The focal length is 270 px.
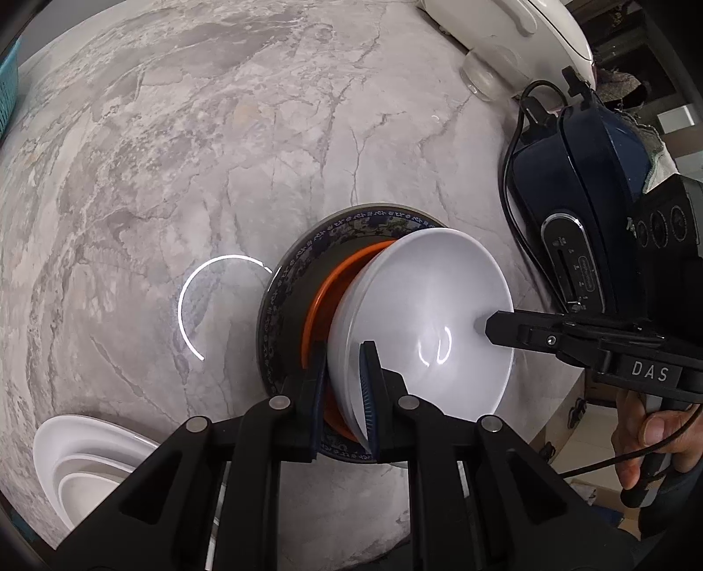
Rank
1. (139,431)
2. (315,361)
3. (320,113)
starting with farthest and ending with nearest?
(320,113), (139,431), (315,361)

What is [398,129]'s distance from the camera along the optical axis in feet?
0.703

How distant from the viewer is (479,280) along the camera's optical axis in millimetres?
135

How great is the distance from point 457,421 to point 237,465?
0.062m

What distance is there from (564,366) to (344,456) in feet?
1.227

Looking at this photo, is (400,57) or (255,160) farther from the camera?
(400,57)

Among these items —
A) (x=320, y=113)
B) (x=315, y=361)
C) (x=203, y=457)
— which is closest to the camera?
(x=203, y=457)

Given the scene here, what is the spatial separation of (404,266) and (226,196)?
0.398 ft

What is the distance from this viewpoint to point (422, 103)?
23.0cm

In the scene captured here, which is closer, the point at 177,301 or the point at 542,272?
the point at 177,301

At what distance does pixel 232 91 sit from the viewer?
16.6 centimetres

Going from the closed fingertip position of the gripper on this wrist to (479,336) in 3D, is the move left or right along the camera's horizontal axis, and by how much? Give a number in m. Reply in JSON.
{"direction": "right", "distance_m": 0.079}

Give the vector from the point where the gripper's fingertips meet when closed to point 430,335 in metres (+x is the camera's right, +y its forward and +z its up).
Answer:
(0.050, 0.021, 0.004)

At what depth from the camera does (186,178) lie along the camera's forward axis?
0.501 feet

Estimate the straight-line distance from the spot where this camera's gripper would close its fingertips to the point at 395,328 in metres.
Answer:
0.033

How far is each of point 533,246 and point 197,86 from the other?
0.379 metres

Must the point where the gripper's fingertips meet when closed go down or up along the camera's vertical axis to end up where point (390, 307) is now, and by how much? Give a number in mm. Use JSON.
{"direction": "up", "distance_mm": 22}

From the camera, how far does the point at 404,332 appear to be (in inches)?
5.78

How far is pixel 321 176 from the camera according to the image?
0.610 feet

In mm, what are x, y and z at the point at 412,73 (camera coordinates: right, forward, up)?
(77, 232, 236)

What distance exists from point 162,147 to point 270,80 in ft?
0.346

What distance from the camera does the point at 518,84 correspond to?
25.5 centimetres

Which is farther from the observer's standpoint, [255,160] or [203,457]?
[255,160]

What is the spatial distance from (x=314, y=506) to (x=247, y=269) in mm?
192

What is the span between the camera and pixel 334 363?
0.333 feet

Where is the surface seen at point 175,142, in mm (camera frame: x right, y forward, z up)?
(-122, 150, 102)

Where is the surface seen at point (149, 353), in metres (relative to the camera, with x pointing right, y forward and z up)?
(-0.124, 0.137, -0.045)
